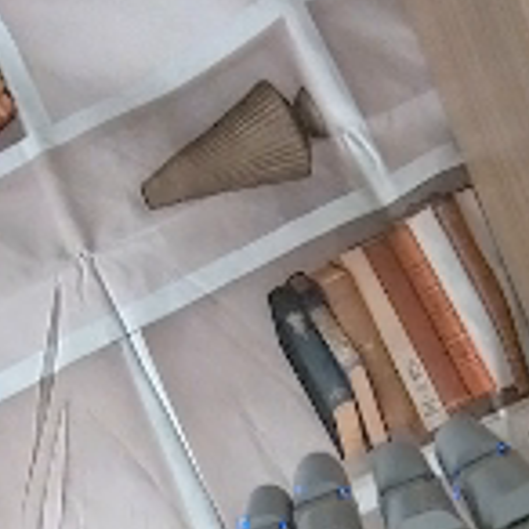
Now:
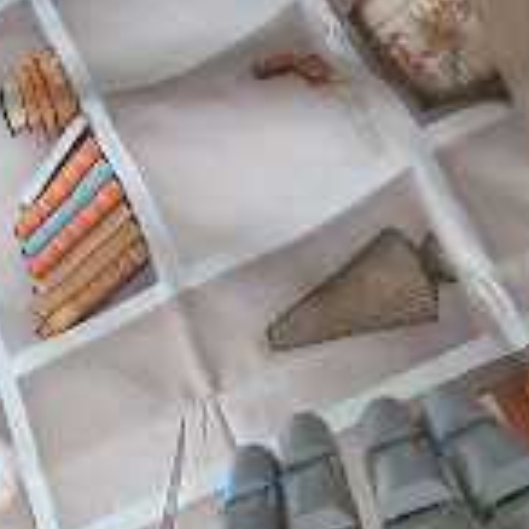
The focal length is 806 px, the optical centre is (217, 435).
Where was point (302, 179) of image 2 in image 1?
[174, 29]
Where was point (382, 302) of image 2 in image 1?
[256, 157]
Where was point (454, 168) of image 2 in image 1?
[326, 21]
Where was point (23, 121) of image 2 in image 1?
out of view
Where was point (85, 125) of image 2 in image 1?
out of view
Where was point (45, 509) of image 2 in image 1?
out of view
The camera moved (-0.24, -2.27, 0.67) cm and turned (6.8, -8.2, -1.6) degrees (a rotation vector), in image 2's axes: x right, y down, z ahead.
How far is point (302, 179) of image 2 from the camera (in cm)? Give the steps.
In image 1: (174, 29)
Lens distortion: small, but non-square pixels can throw off triangulation
Estimated depth ≈ 61.5 cm
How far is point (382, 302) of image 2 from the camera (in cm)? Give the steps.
In image 1: (256, 157)
Lens distortion: small, but non-square pixels can throw off triangulation
Estimated depth ≈ 57.0 cm
